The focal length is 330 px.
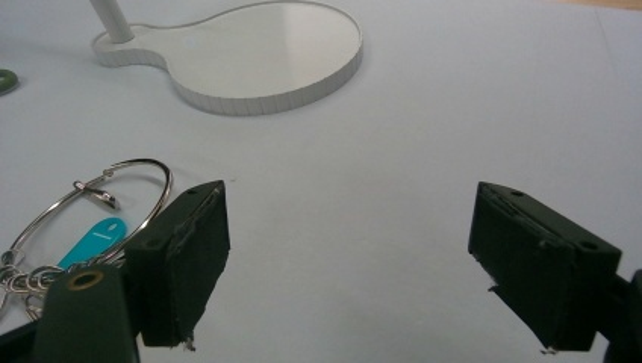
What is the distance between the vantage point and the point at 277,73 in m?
0.25

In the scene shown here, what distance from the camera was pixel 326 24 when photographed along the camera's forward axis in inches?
11.86

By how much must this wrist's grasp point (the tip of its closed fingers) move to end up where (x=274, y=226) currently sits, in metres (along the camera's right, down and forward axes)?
(-0.034, 0.018, 0.069)

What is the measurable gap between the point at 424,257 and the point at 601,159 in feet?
0.43

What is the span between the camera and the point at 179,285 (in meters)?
0.07

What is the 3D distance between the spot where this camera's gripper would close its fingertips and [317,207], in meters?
0.08

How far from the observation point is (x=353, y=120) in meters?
0.23

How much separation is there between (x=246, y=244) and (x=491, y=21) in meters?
0.30

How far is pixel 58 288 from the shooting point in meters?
0.06

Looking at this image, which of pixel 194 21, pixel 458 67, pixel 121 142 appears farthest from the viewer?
pixel 194 21

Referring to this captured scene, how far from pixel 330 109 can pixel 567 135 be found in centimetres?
15.5

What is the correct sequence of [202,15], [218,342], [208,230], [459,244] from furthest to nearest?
[202,15] → [459,244] → [218,342] → [208,230]

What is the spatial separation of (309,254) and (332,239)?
0.01 m

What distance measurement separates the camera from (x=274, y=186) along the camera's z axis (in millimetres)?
199

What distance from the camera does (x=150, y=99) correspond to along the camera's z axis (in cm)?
26.7

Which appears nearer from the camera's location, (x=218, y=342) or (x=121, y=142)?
(x=218, y=342)

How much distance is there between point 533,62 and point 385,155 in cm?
15.9

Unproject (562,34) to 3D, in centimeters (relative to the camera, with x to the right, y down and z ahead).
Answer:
(21.0, -12.8, 28.3)

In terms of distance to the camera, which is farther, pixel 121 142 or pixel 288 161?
pixel 121 142

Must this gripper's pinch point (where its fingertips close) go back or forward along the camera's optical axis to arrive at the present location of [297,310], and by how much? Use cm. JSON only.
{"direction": "forward", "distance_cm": 3.9}

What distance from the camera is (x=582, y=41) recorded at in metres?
0.27

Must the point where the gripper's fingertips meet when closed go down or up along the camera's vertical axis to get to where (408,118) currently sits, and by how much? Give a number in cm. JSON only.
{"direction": "up", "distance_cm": 5.0}

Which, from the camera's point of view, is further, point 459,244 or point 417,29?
point 417,29

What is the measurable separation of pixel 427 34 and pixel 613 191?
0.20 meters

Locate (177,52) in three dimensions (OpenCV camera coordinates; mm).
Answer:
(-126, -114, 289)

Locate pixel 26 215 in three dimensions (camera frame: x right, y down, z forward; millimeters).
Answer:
(-179, 21, 199)

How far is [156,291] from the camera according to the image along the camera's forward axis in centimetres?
6.5
